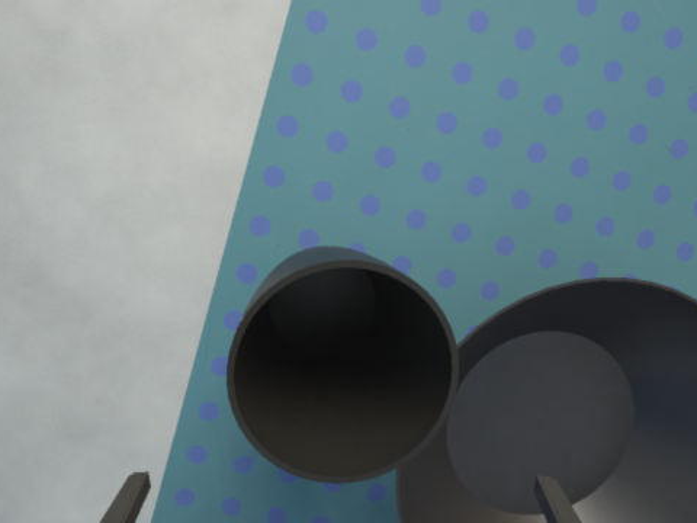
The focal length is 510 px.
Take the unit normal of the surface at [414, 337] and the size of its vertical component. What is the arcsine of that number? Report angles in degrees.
4°
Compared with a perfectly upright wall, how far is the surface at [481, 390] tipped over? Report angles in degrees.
90°
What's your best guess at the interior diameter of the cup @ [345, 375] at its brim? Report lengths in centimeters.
7 centimeters
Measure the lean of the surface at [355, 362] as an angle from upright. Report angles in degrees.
8°
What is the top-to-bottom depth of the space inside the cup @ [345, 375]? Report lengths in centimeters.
9 centimeters
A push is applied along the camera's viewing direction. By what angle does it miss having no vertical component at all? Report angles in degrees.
78°
